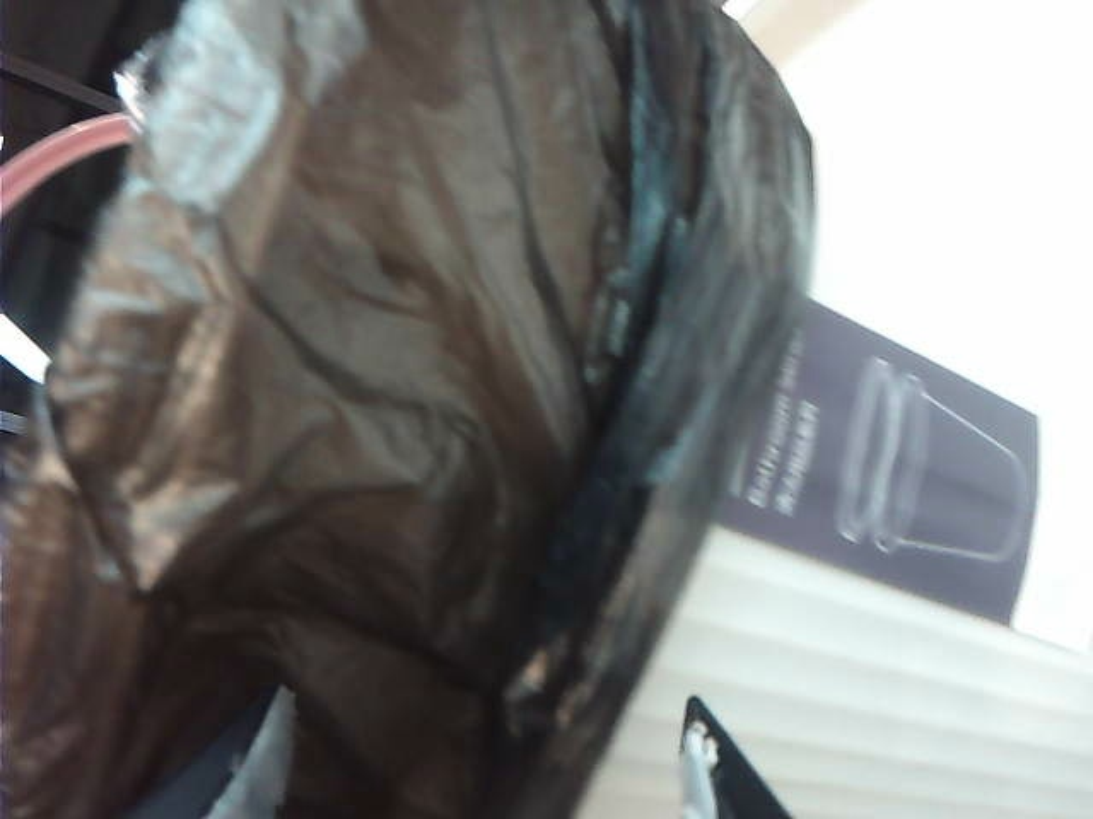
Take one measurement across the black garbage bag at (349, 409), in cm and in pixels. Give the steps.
Real size: about 9.0 cm
Edge pixels: (38, 409), (752, 409)
Apparent size = 752 - 38 = 714 px
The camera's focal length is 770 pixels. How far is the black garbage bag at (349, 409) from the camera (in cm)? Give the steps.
Depth = focal length * real size / apparent size = 770 * 9.0 / 714 = 9.7 cm
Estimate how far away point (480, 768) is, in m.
0.101
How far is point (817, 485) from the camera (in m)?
0.128
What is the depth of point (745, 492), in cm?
12.1
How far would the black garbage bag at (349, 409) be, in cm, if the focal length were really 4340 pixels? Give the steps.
Depth = focal length * real size / apparent size = 4340 * 9.0 / 714 = 54.7 cm
